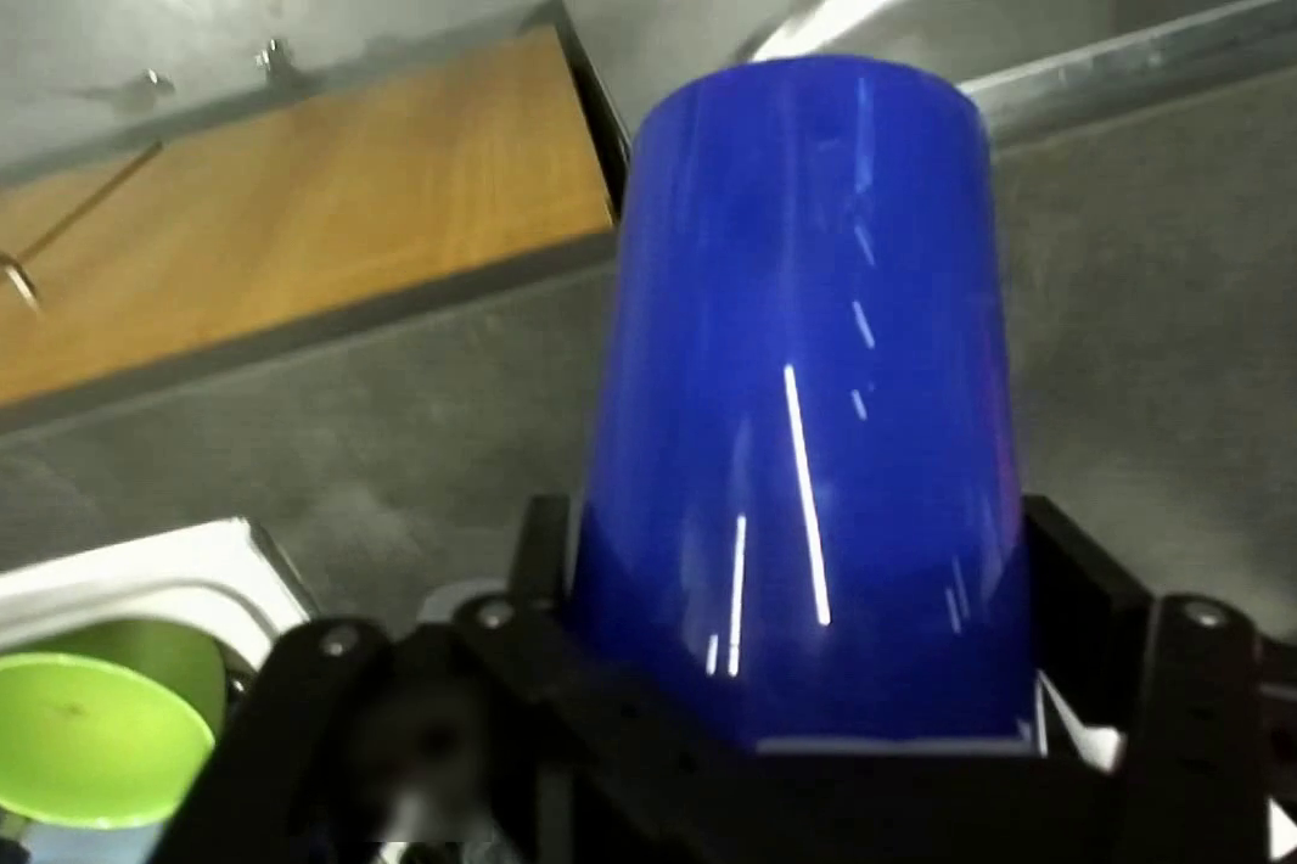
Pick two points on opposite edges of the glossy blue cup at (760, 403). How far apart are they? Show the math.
True span ≈ 6.4 cm
Edges: (601, 404), (1008, 402)
Apparent span = √((1008 − 601)² + (404 − 402)²) = 407 px
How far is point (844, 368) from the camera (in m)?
0.130
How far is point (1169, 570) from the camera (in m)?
0.445
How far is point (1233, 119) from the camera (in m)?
0.319
